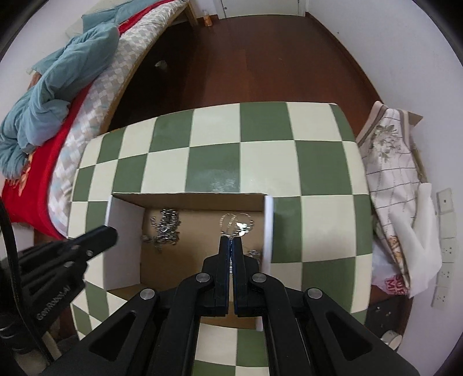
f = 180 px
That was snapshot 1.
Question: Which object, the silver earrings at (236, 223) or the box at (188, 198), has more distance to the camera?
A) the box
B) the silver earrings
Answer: B

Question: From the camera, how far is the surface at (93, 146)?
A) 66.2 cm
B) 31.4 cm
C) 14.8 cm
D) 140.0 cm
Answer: B

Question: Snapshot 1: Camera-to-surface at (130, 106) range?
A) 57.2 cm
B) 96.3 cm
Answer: B

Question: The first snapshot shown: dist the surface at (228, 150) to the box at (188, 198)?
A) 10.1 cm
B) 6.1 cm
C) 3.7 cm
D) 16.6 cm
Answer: A

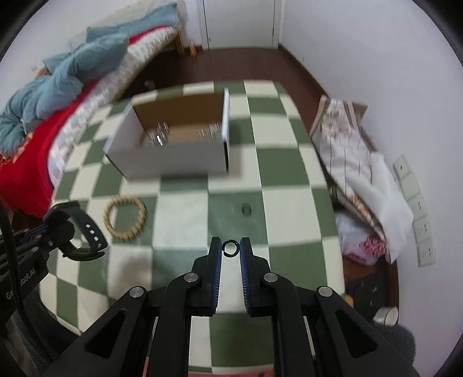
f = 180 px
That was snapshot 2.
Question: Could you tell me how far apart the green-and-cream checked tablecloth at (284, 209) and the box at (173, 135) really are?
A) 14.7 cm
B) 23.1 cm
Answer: B

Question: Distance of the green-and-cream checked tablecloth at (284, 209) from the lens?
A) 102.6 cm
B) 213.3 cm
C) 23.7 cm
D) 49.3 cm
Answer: C

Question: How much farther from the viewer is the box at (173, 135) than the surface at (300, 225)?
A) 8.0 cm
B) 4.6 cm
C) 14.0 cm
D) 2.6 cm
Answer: A

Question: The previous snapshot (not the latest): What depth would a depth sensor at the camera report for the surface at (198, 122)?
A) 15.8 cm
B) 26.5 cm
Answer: B

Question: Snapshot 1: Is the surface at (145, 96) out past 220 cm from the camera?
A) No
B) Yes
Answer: A

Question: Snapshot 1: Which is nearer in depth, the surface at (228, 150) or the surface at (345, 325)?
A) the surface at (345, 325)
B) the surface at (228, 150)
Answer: A

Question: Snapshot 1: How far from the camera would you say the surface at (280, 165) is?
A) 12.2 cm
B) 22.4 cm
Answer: B

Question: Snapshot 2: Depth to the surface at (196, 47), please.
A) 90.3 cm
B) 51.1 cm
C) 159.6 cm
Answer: C

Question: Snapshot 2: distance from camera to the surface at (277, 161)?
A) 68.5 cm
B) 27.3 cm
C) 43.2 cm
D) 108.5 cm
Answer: B

